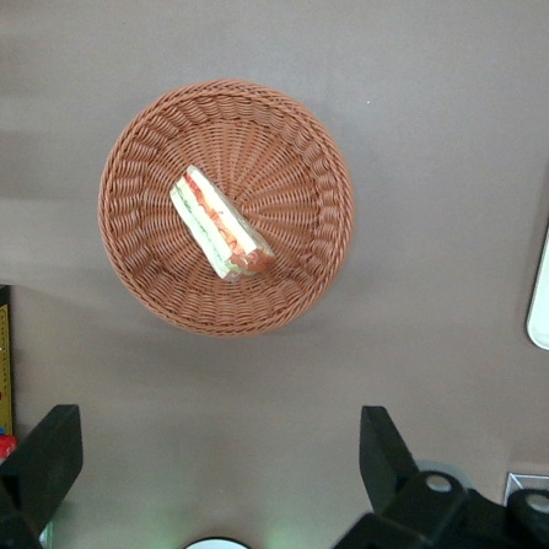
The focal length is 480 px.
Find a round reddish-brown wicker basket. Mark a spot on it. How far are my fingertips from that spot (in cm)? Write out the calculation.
Where the fingertips would meet: at (224, 413), depth ≈ 16.3 cm
Round reddish-brown wicker basket: at (136, 256), depth ≈ 58.3 cm
Forward = object depth − fingertip depth = 58.3 − 16.3 = 42.0 cm
Right of the fingertips ≈ -13.8 cm
Down from the fingertips ≈ -5.8 cm
Distance = √(forward² + right² + down²) = √(42.0² + (-13.8)² + (-5.8)²) = 44.6 cm
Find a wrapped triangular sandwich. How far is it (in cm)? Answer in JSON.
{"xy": [221, 222], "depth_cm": 50.2}
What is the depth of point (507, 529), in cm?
9.6
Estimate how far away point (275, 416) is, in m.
0.65
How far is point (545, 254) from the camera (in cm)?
58.8
